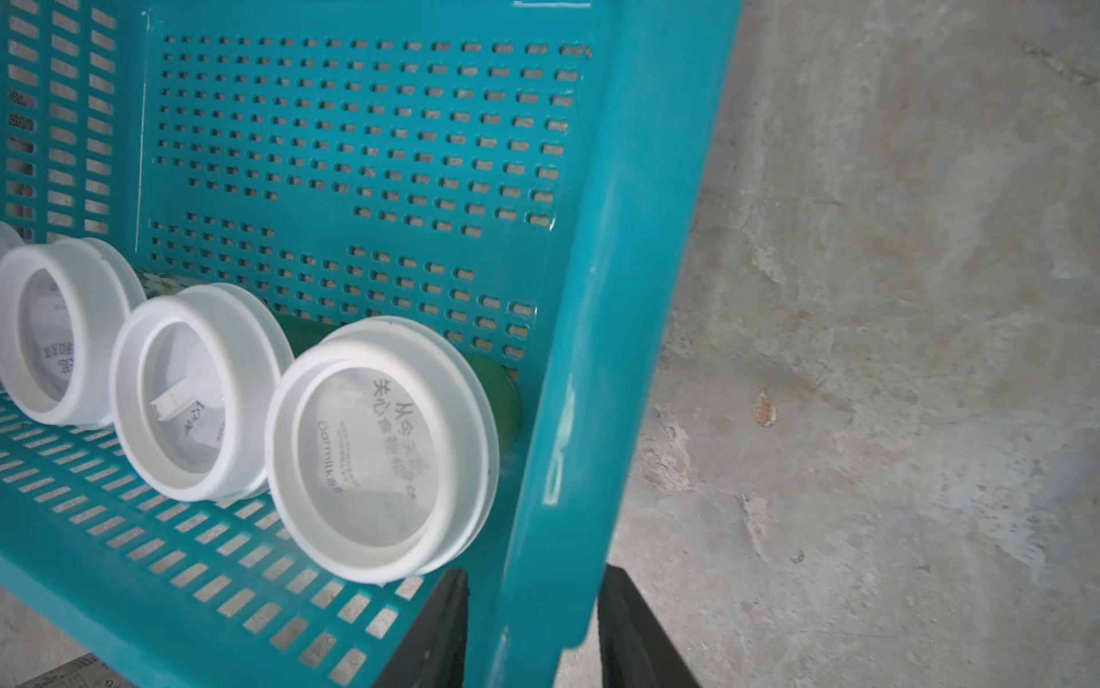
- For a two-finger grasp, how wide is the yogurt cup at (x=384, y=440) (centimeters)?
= 8
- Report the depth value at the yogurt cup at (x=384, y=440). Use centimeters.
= 12
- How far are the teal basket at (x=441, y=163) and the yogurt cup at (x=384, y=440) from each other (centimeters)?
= 13
